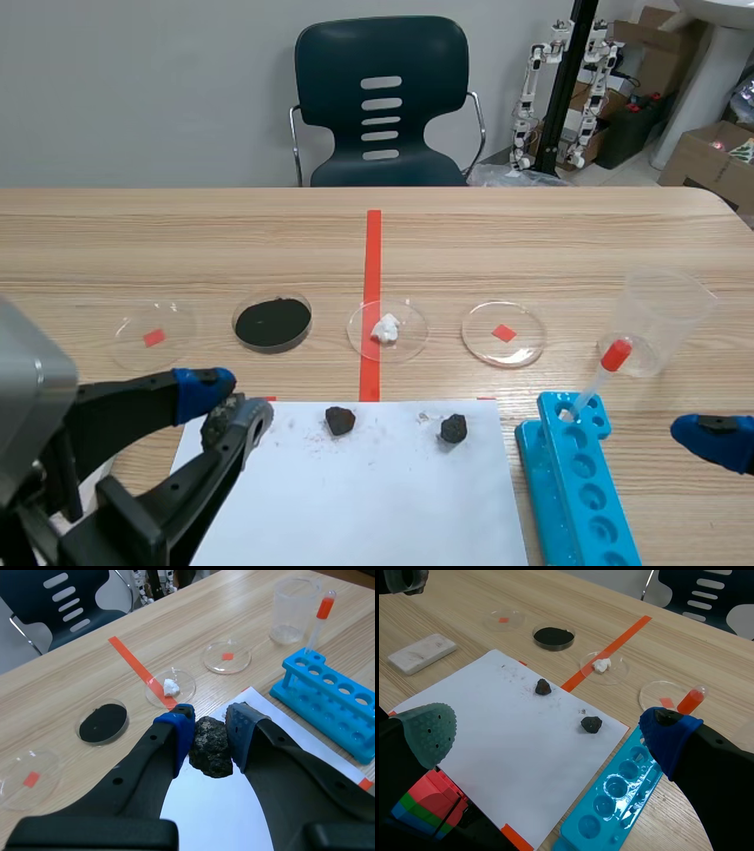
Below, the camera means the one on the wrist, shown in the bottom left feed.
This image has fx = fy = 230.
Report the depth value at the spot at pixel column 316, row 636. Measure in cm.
Around 30.3 centimetres.
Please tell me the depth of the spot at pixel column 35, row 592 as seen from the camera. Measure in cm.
About 91.9 centimetres from the camera.
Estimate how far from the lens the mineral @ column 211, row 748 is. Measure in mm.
The camera is 135 millimetres from the mineral @ column 211, row 748.
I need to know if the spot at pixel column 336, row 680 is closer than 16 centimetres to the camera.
nope
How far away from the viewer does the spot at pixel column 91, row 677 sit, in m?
Roughly 0.461 metres.
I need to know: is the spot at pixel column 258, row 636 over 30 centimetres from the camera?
yep
